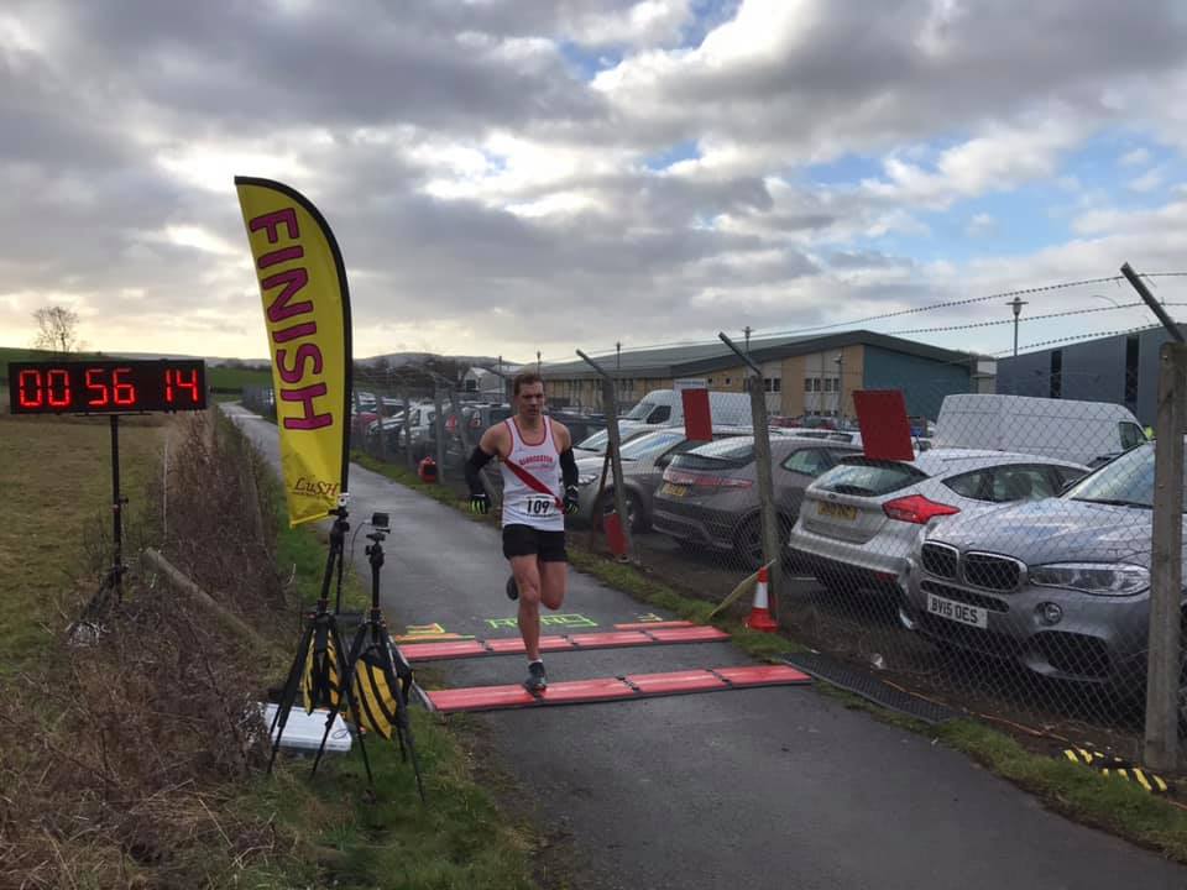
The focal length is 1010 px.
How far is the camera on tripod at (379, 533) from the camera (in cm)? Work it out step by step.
Edges: (379, 511), (368, 556)
Real size ≈ 20.7 cm
Apparent size = √((379 − 368)² + (556 − 511)²) = 46 px
Depth = focal length × real size ÷ apparent size = 1010 × 20.7 ÷ 46 = 454.5 cm
